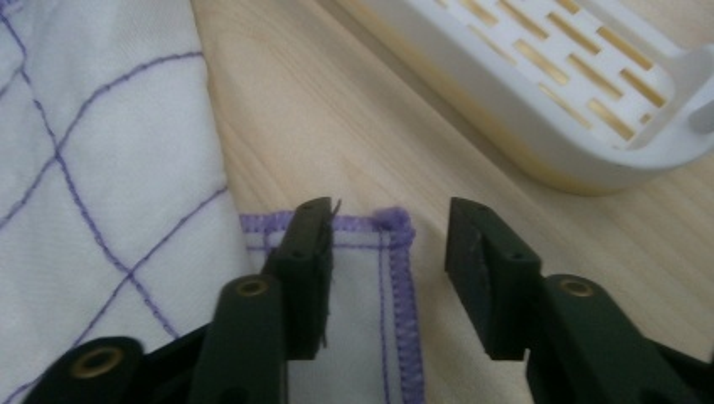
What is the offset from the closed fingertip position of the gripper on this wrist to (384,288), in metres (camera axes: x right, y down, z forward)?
(0.000, 0.018, 0.000)

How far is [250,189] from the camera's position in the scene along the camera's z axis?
4.73 inches

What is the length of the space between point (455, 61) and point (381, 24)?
0.033 meters

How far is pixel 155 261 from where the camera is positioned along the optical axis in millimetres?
113

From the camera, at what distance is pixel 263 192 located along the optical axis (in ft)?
0.394

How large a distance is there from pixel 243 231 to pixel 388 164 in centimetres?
5.2

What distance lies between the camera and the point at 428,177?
12.3 cm

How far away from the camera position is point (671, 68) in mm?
121

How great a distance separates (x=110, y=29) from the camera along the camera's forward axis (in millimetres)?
131

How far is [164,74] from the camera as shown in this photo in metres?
0.130

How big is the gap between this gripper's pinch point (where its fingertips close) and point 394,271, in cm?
1.4

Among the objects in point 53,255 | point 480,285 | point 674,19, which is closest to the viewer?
point 480,285

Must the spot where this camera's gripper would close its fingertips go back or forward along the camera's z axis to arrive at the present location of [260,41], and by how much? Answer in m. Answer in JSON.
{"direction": "forward", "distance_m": 0.024}

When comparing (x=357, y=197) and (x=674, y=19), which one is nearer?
(x=357, y=197)

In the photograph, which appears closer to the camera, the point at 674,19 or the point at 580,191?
the point at 580,191

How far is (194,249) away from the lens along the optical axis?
114mm

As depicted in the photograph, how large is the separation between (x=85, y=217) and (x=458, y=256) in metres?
0.115

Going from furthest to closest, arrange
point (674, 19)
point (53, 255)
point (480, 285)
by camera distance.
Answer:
point (674, 19)
point (53, 255)
point (480, 285)

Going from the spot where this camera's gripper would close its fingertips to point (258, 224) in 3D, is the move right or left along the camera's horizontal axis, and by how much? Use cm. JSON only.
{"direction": "left", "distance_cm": 4.0}

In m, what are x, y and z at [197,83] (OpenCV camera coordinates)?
(-0.056, -0.043, 0.130)

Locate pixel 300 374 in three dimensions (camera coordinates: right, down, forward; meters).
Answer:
(-0.016, 0.050, 0.105)

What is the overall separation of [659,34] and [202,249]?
0.552 feet

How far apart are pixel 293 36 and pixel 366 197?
0.069 meters

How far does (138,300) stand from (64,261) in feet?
0.089

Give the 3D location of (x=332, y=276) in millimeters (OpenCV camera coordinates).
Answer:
(-7, 23, 113)

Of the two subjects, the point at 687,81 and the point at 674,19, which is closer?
the point at 687,81

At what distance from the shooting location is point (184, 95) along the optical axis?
12.9 centimetres
